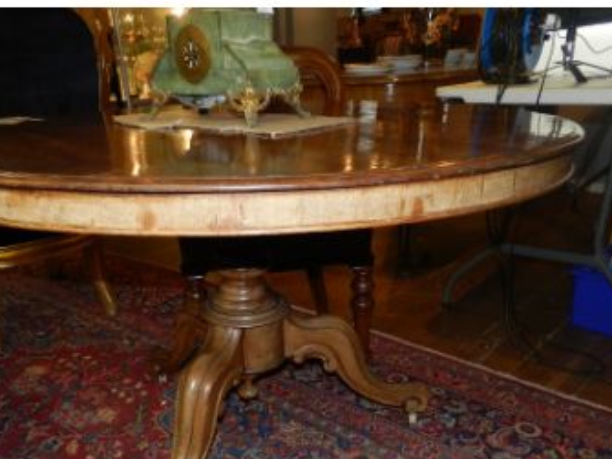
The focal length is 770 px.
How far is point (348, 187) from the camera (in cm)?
132.1
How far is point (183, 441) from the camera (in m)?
1.917
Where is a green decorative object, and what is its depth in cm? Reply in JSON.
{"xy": [225, 63], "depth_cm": 175.3}
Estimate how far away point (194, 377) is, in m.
1.911
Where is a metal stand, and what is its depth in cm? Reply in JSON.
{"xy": [572, 256], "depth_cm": 269.7}
